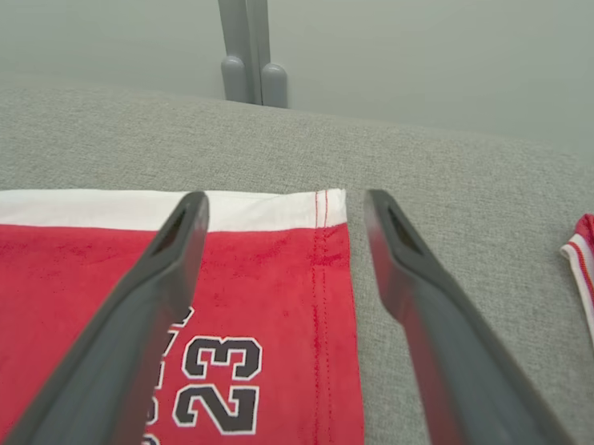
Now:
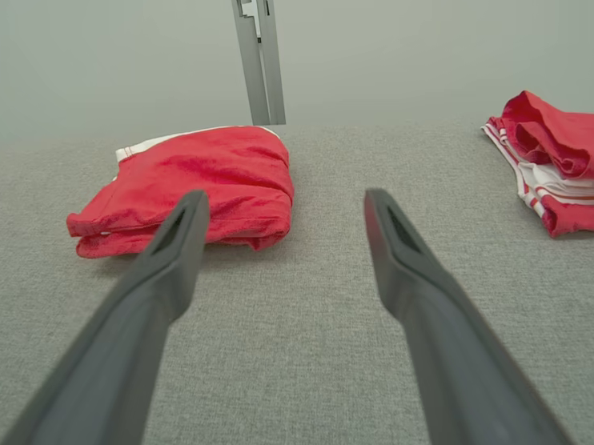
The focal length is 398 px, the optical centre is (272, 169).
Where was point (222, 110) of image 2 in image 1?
[183, 29]
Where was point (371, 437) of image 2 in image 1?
out of view
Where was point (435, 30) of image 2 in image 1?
out of view
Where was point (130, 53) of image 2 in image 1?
out of view
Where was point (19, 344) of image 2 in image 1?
out of view
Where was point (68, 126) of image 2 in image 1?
out of view
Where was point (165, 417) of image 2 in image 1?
out of view
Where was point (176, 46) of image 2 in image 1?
out of view
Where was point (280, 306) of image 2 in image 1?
out of view
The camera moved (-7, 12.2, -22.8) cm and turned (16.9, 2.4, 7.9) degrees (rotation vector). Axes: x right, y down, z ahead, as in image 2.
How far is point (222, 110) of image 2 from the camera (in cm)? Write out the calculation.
Same point in image 1: (183, 29)
Lens distortion: small
Corrected for the turn = (183, 29) rotated by (-16.9, -2.4, -7.9) degrees = (161, 164)
Disparity in x = 161 - 222 = -61 px
Pixels from centre = 161 - 272 = -111 px
Depth = (focal length * move right - pixels from centre * move ahead) / disparity = (398 * (-7) - (-111) * (-22.8)) / (-61) = (-2786 - 2530.8) / (-61) = -5316.8 / (-61) = 87.2 cm
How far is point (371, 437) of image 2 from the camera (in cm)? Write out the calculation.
Same point in image 1: out of view, so can't triangulate
Estimated depth ≈ 18.6 cm
